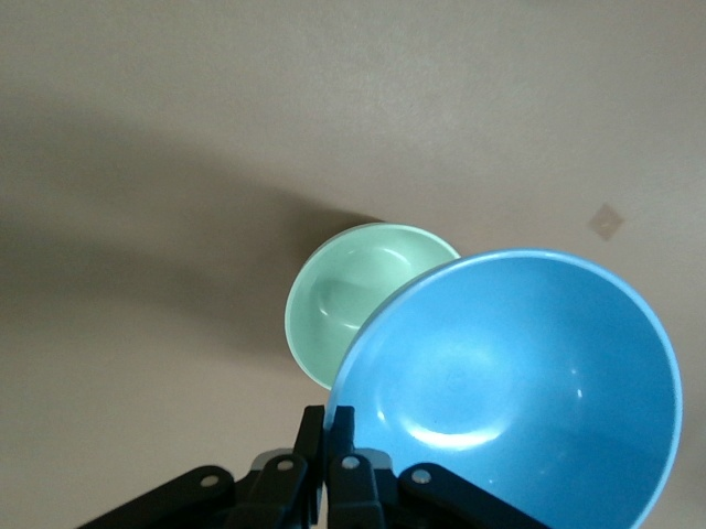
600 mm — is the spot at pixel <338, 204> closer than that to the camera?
yes
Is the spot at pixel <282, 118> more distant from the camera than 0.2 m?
yes
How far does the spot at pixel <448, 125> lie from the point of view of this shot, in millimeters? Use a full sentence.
The spot at pixel <448, 125> appears at a camera distance of 313 mm.
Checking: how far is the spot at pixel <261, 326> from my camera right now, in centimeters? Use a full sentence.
The spot at pixel <261, 326> appears at a camera distance of 34.2 cm.
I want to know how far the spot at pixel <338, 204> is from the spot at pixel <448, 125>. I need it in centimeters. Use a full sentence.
The actual distance between the spot at pixel <338, 204> and the spot at pixel <448, 125> is close to 10.0 cm.
